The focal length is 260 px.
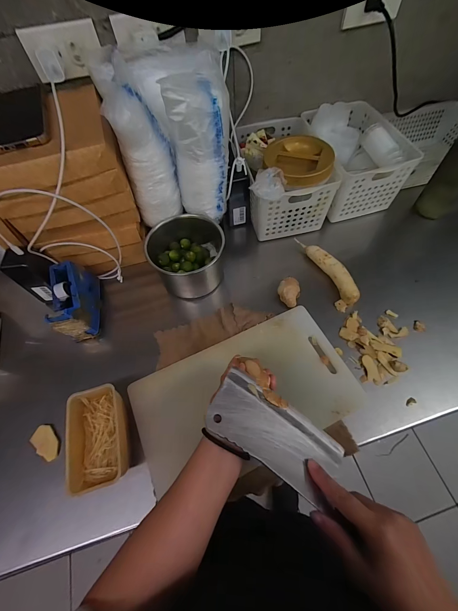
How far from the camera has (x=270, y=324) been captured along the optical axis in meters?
0.523

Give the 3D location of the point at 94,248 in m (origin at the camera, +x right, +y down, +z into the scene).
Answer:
(-0.279, -0.118, 0.548)

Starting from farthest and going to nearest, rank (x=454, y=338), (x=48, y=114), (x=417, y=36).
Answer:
1. (x=417, y=36)
2. (x=454, y=338)
3. (x=48, y=114)

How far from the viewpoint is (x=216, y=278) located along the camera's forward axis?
58.5 centimetres

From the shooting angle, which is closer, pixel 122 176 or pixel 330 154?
pixel 122 176

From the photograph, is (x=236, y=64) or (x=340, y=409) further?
(x=236, y=64)

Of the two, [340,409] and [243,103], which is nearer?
[340,409]

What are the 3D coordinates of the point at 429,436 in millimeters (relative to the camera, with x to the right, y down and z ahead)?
(1241, 813, 1643)

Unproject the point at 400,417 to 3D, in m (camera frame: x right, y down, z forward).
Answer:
(0.287, 0.188, 0.444)

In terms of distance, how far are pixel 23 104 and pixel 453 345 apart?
2.866 ft

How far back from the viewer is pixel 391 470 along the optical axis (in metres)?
1.128

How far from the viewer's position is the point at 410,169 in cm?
56.9

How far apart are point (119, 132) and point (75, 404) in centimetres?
42.2

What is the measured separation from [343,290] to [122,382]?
0.464m

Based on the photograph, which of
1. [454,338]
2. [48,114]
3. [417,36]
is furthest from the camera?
[417,36]

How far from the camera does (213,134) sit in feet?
1.463

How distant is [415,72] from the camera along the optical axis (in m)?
0.651

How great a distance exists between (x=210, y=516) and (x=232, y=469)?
47 mm

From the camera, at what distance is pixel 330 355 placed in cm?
48.9

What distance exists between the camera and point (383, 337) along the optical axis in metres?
0.500

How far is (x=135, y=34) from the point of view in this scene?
17.78 inches

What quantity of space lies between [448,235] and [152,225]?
750 mm

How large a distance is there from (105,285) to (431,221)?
2.744 feet
